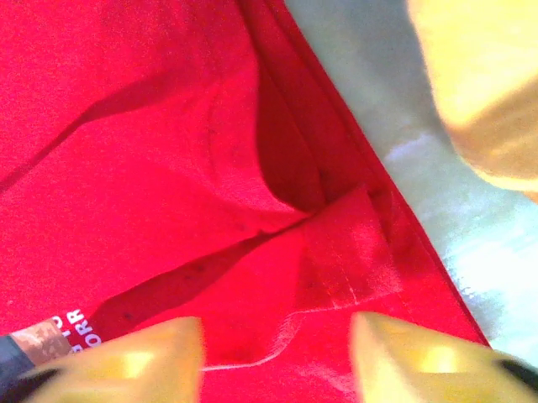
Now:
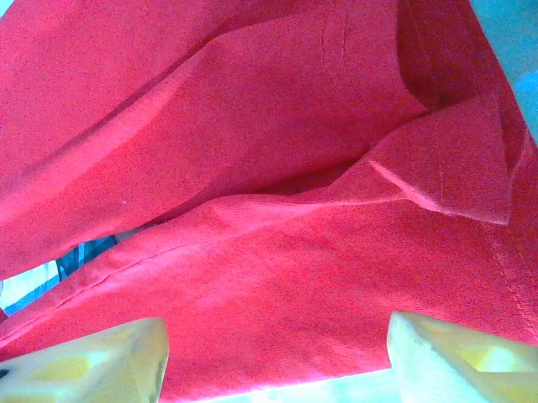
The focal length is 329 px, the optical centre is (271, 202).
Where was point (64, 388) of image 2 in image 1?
on the gripper
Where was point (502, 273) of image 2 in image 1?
hidden
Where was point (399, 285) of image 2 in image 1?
[313, 351]
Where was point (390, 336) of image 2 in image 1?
on the gripper
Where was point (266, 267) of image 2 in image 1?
hidden
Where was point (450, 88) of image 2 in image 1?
[328, 164]
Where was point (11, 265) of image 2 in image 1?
out of view
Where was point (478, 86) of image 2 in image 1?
[352, 161]
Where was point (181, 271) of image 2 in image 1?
hidden
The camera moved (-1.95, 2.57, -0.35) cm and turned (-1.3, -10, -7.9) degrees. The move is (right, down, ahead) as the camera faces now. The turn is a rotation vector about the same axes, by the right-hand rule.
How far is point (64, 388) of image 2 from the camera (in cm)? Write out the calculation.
Match in image 1: it moves with the camera, so can't triangulate
Estimated depth ≈ 5.9 cm
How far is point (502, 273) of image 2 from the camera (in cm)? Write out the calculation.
Match in image 1: hidden, so can't triangulate
Estimated depth ≈ 11.0 cm
